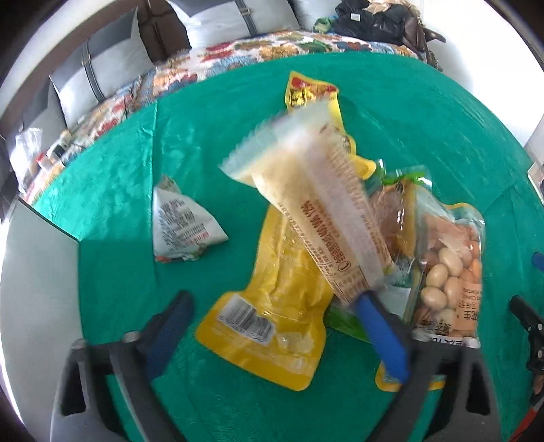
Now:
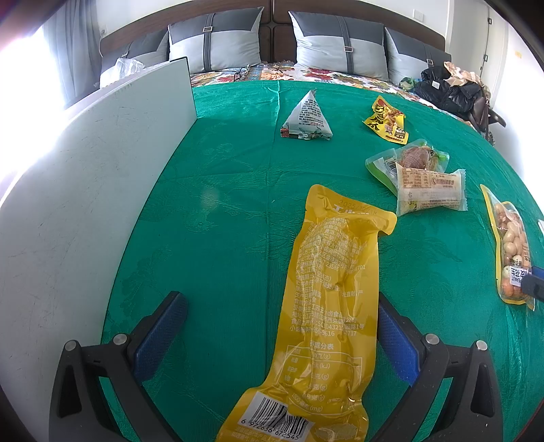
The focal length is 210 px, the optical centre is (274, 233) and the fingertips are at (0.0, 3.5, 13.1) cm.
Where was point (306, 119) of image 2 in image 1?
[176, 242]
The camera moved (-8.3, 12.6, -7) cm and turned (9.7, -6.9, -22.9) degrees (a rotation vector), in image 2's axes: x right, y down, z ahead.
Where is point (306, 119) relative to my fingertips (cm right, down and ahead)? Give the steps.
Same point in image 1: (176, 242)
Lens distortion: too large to triangulate
Depth ≈ 20.1 cm
Right of the camera ≈ 3.5 cm
Down from the camera ≈ -12.3 cm
Offset = (right, down, depth) - fingertips = (3.5, -12.3, 20.1) - (0.0, 3.5, 13.1) = (3.5, -15.8, 7.0) cm
Would closing now pinch that exact spot? no
